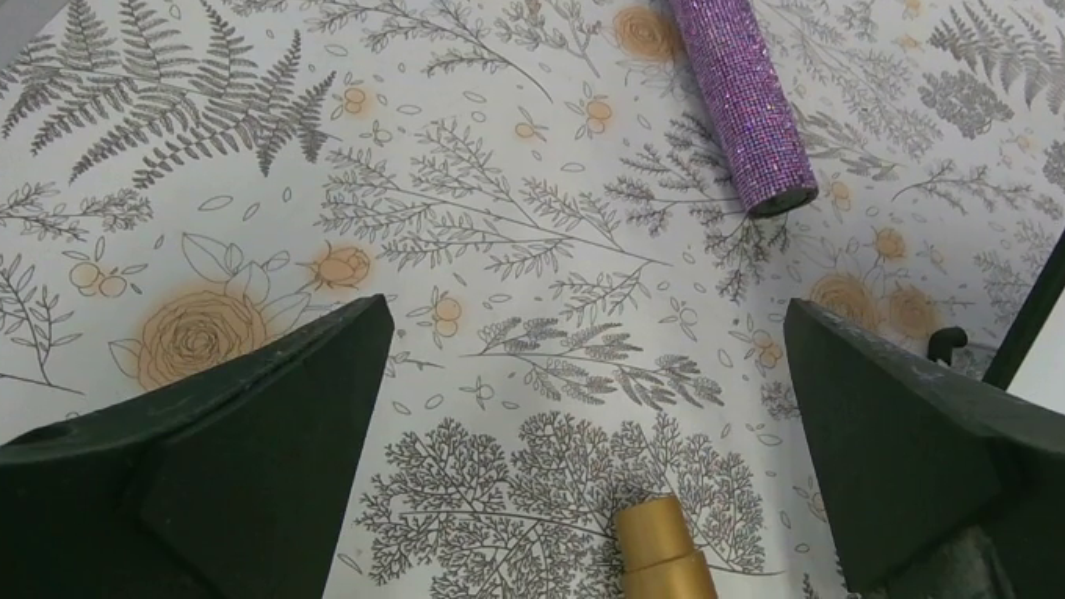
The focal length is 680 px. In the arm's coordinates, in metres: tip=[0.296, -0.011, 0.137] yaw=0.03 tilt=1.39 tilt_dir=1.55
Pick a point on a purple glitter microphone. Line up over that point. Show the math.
Purple glitter microphone: at (718, 50)
Spot straight below the gripper: (491, 436)
Gap right in the picture ≈ 0.095 m
Gap up in the picture ≈ 0.188 m
Picture right, in the arm's axes = (cos(yaw), sin(yaw)) = (cos(0.03), sin(0.03)) = (1.000, 0.030)
Picture up, in the arm's axes = (-sin(yaw), cos(yaw)) = (-0.030, 1.000)
Move = gap right · picture right + gap up · picture up = 0.095 · (1.000, 0.030) + 0.188 · (-0.030, 1.000) = (0.089, 0.191) m
New position = tip + move = (0.296, -0.011) + (0.089, 0.191) = (0.385, 0.180) m
Length of the move = √(0.089² + 0.191²) = 0.211 m
Lined up before the move (within 0.02 m)? 0.211 ≥ 0.02, so no
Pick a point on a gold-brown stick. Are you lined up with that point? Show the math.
Gold-brown stick: at (663, 552)
Spot straight below the gripper: (491, 436)
Gap right in the picture ≈ 0.059 m
Gap up in the picture ≈ -0.041 m
Picture right, in the arm's axes = (cos(yaw), sin(yaw)) = (cos(0.03), sin(0.03)) = (1.000, 0.030)
Picture up, in the arm's axes = (-sin(yaw), cos(yaw)) = (-0.030, 1.000)
Move = gap right · picture right + gap up · picture up = 0.059 · (1.000, 0.030) + (-0.041) · (-0.030, 1.000) = (0.060, -0.039) m
New position = tip + move = (0.296, -0.011) + (0.060, -0.039) = (0.356, -0.050) m
Length of the move = √(0.060² + (-0.039)²) = 0.072 m
Lined up (within 0.02 m)? 0.072 ≥ 0.02, so no
